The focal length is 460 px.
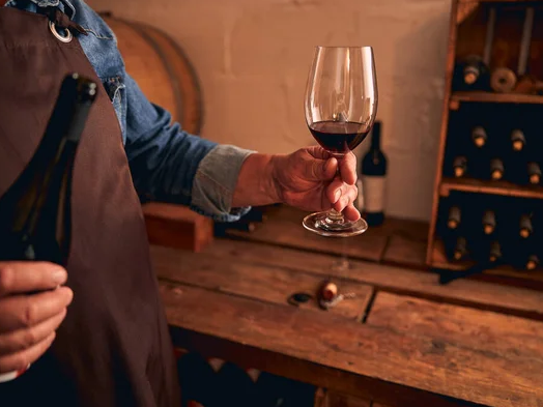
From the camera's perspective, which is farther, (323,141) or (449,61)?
(449,61)

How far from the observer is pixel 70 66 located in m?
0.70

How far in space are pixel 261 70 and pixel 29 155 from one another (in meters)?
1.39

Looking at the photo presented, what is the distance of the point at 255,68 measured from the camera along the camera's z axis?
1906 mm

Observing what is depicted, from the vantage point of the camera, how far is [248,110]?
1975mm

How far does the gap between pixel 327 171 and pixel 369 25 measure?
41.7 inches

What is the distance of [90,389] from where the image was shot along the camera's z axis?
0.73m

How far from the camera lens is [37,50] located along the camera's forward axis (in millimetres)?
663

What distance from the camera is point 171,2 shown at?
6.51 feet

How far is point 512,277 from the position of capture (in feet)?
4.40

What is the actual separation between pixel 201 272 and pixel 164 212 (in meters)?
0.30

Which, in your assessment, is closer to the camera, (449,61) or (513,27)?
(449,61)

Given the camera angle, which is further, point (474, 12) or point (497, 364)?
point (474, 12)

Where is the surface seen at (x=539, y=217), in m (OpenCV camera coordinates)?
(0.86, 0.05, 1.47)

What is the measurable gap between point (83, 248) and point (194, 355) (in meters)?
0.91

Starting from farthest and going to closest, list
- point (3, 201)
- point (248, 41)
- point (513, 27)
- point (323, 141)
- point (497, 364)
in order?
point (248, 41) > point (513, 27) > point (497, 364) > point (323, 141) > point (3, 201)

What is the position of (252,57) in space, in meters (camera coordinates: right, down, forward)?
(-0.08, -0.61, 1.90)

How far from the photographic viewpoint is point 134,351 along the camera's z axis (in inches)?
31.1

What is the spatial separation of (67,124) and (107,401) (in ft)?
1.71

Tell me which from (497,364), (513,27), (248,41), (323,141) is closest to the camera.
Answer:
(323,141)

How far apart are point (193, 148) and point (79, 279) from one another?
18.1 inches

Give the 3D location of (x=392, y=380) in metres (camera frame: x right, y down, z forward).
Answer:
(0.25, 0.36, 0.94)

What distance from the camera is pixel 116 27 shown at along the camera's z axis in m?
1.65
